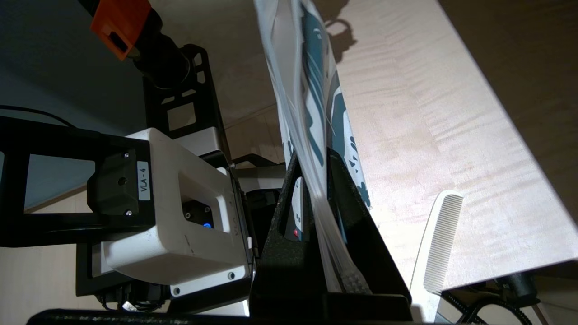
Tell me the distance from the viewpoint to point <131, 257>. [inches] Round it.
Roughly 11 inches.
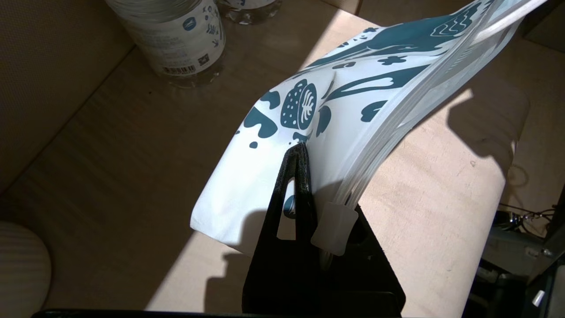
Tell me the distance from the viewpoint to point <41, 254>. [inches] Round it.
Roughly 8 inches.
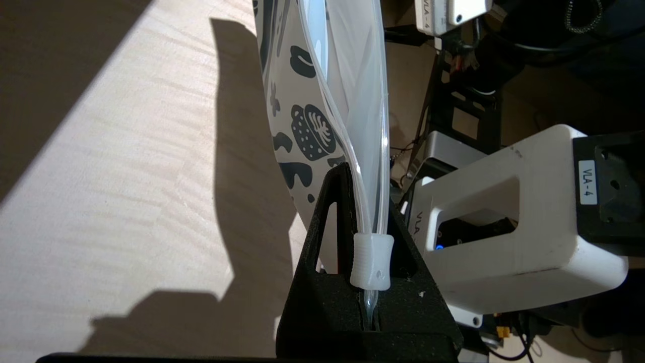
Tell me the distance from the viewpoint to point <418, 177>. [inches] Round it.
Roughly 21 inches.
